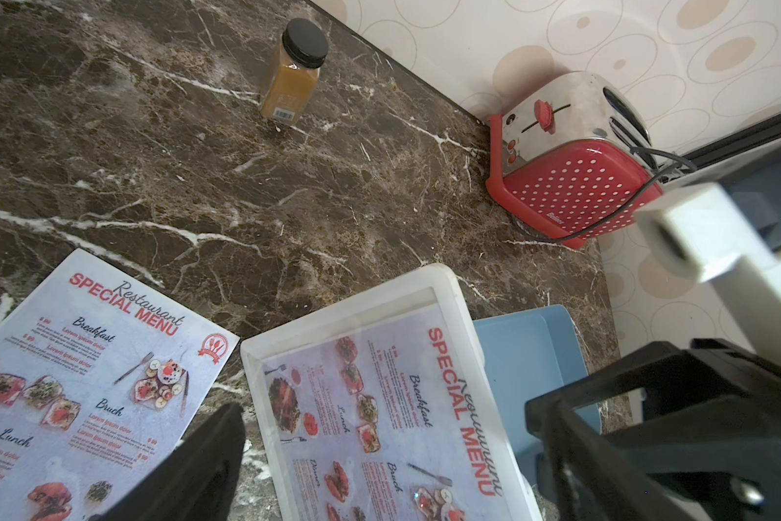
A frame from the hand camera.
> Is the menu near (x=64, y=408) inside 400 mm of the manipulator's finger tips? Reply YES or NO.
YES.
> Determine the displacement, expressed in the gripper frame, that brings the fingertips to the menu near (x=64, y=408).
225 mm to the left, then 113 mm down, then 89 mm forward.
